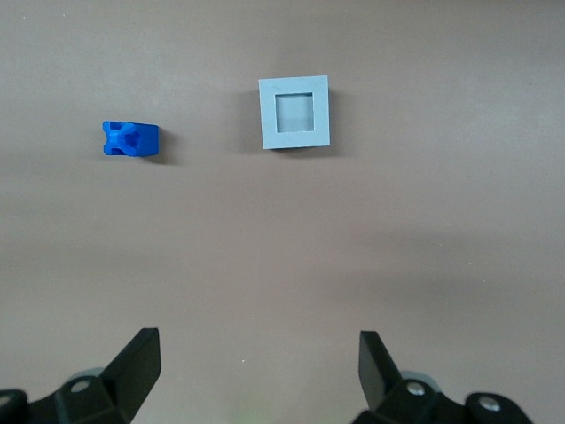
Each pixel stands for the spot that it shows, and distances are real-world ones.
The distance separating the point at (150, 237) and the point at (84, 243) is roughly 4.4 inches.
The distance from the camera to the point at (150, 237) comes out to 22.2 inches.
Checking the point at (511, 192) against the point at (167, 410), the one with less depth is the point at (511, 192).
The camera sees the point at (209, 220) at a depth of 22.0 inches.
